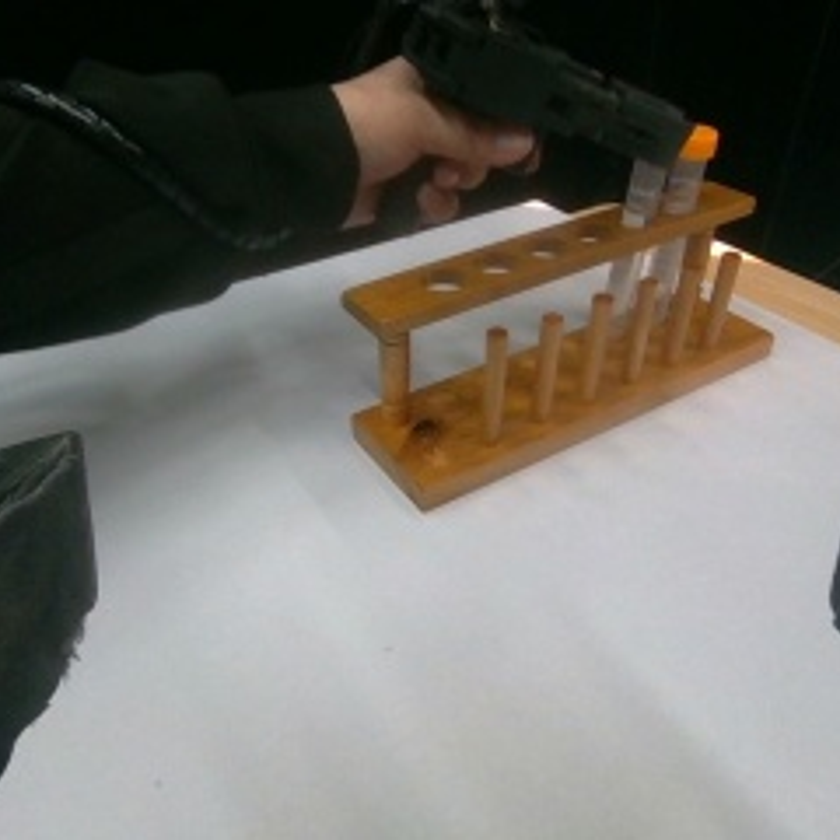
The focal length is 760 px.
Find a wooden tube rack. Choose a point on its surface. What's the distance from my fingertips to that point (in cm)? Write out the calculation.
Where the fingertips would meet: at (443, 477), depth ≈ 11.2 cm
Wooden tube rack: at (463, 428), depth ≈ 37.1 cm
Forward = object depth − fingertip depth = 37.1 − 11.2 = 25.9 cm
Right of the fingertips ≈ 3.1 cm
Down from the fingertips ≈ -0.5 cm
Straight-line distance = √(forward² + right² + down²) = √(25.9² + 3.1² + (-0.5)²) = 26.1 cm
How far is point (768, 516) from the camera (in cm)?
33.5
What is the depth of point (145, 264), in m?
0.323
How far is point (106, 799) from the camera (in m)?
0.246
